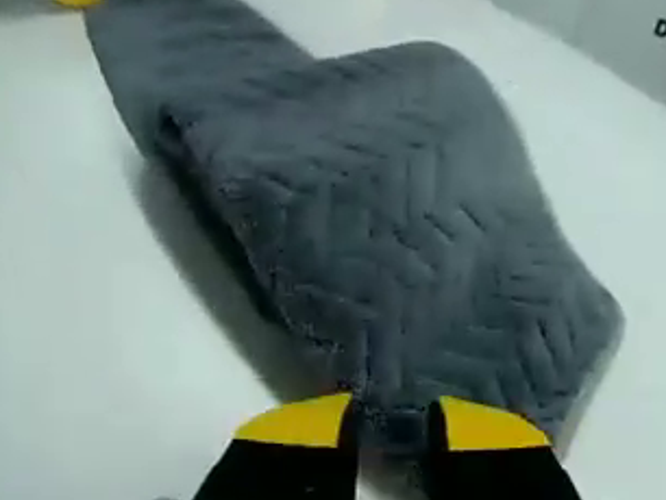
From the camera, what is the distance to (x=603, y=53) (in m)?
2.142

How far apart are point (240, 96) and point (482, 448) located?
165 millimetres

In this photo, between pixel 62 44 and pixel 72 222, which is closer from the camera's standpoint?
pixel 72 222

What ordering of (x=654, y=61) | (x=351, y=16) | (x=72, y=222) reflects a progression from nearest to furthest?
(x=72, y=222), (x=351, y=16), (x=654, y=61)

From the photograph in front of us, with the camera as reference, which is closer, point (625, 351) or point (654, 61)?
point (625, 351)

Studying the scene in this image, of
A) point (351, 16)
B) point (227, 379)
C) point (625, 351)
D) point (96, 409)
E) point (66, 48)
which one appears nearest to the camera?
point (96, 409)

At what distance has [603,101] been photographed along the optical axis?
599 millimetres

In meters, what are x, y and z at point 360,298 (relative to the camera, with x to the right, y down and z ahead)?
(0.009, 0.017, 0.155)

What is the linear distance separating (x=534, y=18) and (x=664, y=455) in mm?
2782

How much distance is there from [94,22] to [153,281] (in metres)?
0.281

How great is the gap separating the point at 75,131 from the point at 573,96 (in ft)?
1.962

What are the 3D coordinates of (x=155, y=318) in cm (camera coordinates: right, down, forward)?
(-6.6, 2.7, 16.2)

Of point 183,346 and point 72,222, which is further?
point 72,222

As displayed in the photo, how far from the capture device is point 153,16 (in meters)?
0.342

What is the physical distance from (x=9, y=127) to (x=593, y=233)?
0.381 metres

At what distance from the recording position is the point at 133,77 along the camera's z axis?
27.1cm

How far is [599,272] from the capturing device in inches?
9.99

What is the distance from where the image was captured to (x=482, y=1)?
100.6 cm

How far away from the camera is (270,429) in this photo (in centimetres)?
9.6

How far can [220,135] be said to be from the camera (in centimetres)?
17.5

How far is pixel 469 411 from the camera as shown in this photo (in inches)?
4.00

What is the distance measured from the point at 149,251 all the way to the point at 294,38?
30.7cm

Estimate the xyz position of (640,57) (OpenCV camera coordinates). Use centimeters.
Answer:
(171.9, -103.9, 199.2)
